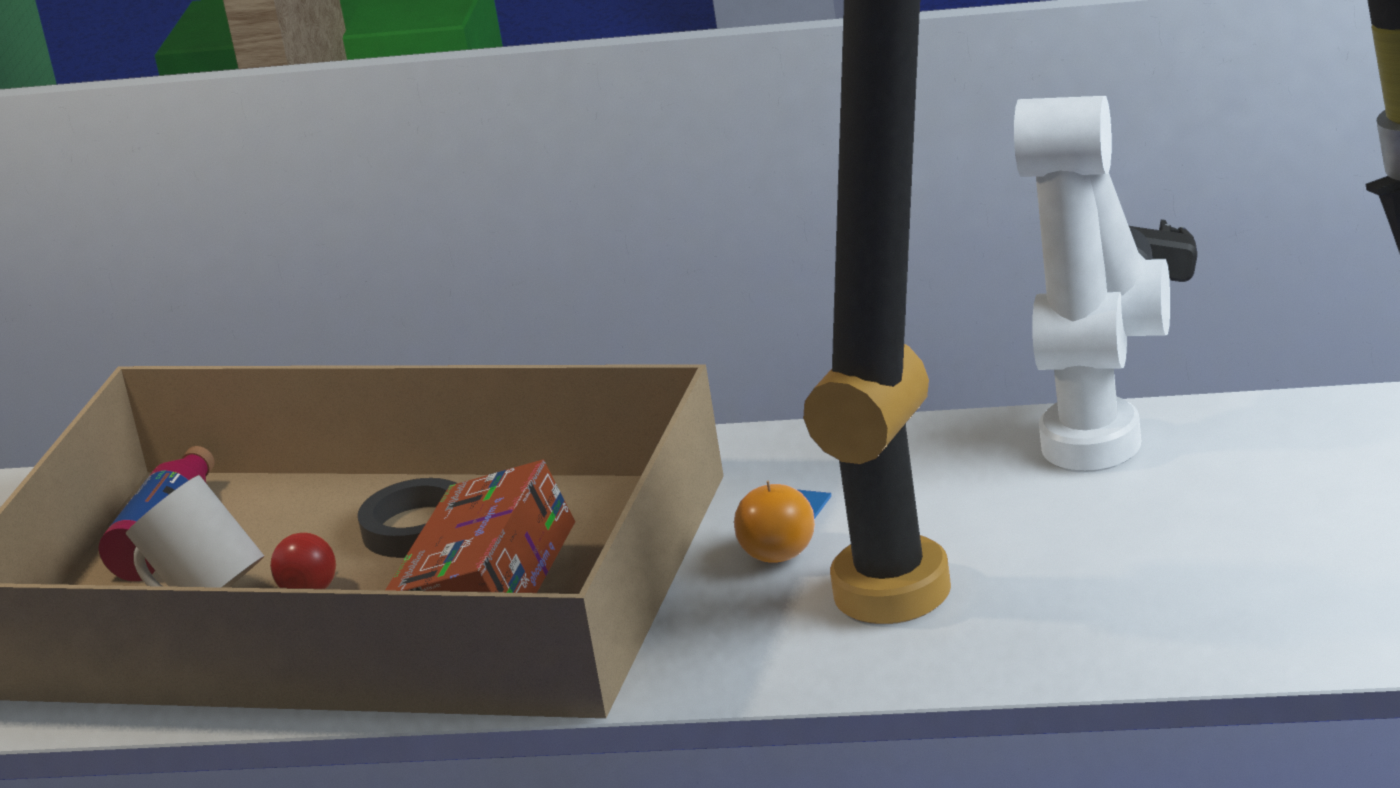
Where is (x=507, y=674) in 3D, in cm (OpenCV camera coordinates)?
(-16.2, 23.6, 274.1)

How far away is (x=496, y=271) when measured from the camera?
347.5 centimetres

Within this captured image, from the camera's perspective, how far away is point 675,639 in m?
2.831

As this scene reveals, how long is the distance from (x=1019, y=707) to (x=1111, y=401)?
41.4 cm

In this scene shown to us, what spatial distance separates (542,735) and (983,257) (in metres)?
0.889

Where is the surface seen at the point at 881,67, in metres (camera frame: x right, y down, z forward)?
(0.142, -0.256, 2.553)

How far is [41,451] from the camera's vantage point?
3661mm

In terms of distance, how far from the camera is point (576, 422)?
10.095ft

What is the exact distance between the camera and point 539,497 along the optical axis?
2.921 metres

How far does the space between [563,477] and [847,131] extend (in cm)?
63.6

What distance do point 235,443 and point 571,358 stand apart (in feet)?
1.511

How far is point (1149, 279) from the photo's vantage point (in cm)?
294.6

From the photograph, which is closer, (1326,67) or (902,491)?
(902,491)

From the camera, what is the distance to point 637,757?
12.338 ft

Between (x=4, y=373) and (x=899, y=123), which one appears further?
(x=4, y=373)

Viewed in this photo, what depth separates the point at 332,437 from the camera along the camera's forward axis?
3158 mm

